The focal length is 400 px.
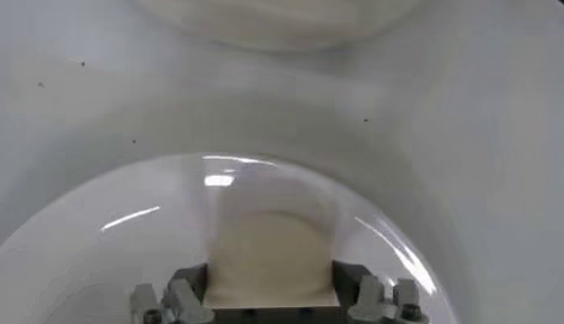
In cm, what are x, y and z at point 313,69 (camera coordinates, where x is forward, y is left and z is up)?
(28.1, -2.2, 6.4)

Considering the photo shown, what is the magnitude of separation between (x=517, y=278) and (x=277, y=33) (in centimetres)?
23.7

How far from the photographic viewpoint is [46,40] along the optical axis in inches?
10.24

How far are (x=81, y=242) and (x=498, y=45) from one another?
31.4cm

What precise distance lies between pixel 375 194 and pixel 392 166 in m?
0.023

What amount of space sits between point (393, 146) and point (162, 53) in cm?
17.0

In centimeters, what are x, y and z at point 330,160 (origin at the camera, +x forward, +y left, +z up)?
(27.4, -3.3, 0.0)

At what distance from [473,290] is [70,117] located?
0.965 ft

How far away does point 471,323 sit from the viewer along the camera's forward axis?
272mm

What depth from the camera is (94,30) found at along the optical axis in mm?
265

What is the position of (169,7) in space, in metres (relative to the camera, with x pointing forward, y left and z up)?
(0.268, 0.075, 0.102)

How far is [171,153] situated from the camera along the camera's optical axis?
10.28 inches

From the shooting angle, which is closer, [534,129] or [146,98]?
[146,98]

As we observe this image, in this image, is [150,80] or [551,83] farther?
[551,83]

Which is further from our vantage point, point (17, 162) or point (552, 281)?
point (552, 281)

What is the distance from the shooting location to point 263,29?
0.899 ft

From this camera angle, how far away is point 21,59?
256 millimetres

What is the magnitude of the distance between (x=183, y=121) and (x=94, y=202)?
7.7 centimetres

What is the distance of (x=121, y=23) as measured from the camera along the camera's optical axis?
0.879 ft

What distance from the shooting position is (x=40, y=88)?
255 mm

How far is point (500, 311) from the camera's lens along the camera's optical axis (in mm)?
276
